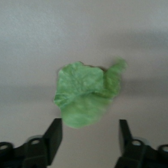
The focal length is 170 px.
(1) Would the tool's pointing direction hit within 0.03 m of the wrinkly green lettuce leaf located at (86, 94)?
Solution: Yes.
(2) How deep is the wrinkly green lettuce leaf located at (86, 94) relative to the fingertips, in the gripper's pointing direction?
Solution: Approx. 0.137 m.
